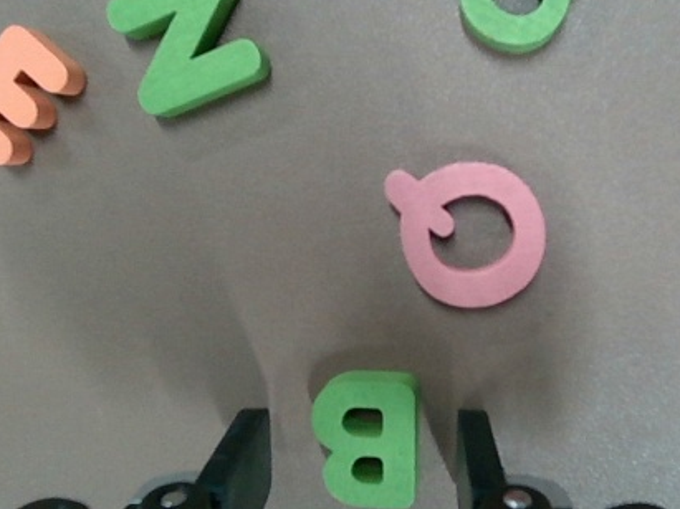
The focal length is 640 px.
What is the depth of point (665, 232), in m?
0.146
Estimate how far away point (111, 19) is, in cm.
15.0
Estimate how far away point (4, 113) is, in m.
0.155
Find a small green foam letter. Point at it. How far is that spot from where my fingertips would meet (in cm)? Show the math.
Where the fingertips would meet: pixel (358, 468), depth ≈ 16.4 cm
Small green foam letter: pixel (366, 410), depth ≈ 15.6 cm
Ahead = object depth - fingertip depth = 15.6 - 16.4 = -0.8 cm
Right of the fingertips ≈ 0.2 cm
Down from the fingertips ≈ -1.7 cm
Distance = √(ahead² + right² + down²) = √((-0.8)² + 0.2² + (-1.7)²) = 1.9 cm
